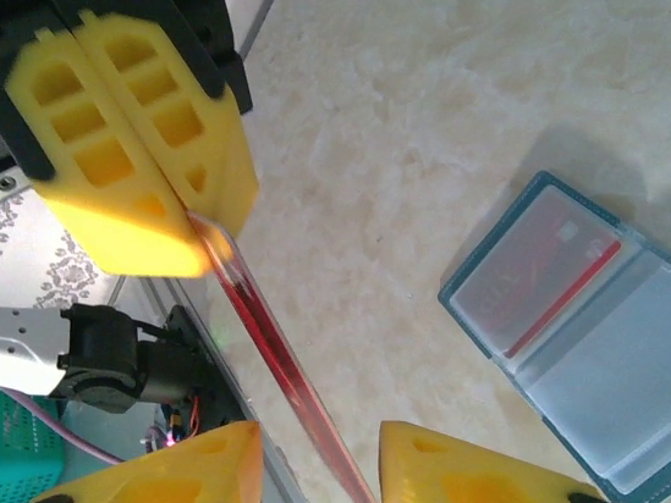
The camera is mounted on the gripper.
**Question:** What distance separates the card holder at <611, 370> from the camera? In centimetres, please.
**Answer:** 23.8 cm

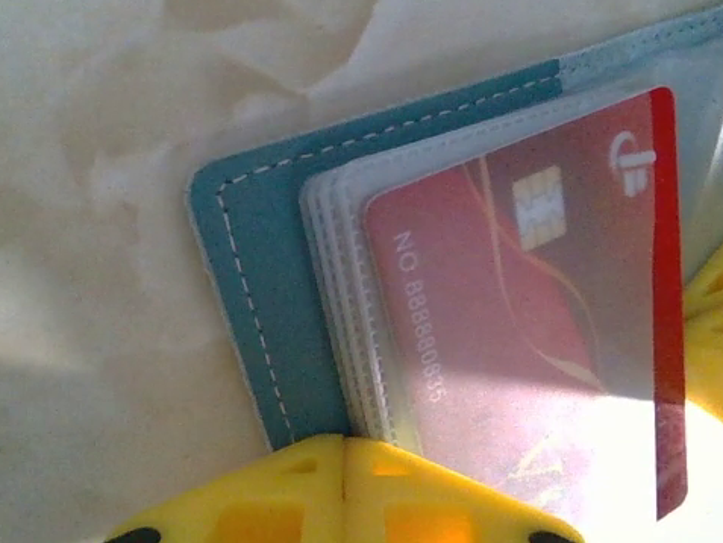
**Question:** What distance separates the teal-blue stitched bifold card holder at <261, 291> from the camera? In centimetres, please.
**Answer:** 8.2 cm

